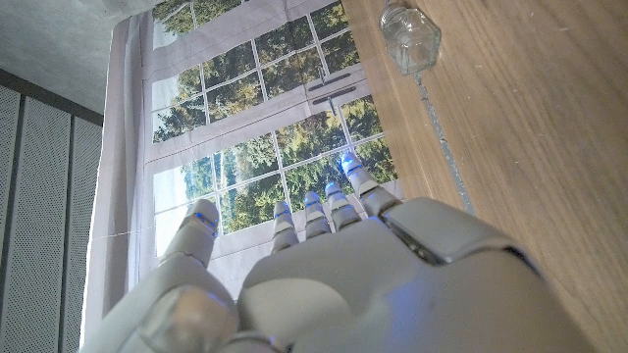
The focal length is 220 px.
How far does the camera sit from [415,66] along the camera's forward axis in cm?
26.1

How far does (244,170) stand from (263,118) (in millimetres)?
157

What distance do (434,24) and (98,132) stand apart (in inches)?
74.27

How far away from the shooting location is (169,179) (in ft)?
2.208

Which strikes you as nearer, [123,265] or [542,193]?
[542,193]

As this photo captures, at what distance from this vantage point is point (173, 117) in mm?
737

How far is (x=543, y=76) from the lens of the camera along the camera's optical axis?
0.475ft

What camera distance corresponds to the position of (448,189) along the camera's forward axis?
30.8 cm

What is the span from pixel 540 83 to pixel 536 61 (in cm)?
1.4

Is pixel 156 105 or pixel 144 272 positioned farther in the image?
pixel 156 105

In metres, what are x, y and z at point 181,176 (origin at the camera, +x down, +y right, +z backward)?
(-0.013, -0.389, -0.668)

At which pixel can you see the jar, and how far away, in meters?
(410, 36), 0.257 meters

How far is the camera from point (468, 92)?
0.219 metres

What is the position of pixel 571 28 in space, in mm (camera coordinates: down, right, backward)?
(-78, 147, -123)

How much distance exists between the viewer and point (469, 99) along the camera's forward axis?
22.0 centimetres

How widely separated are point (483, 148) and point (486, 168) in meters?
0.019

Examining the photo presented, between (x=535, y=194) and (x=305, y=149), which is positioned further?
(x=305, y=149)

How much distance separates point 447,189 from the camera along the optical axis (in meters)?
0.311
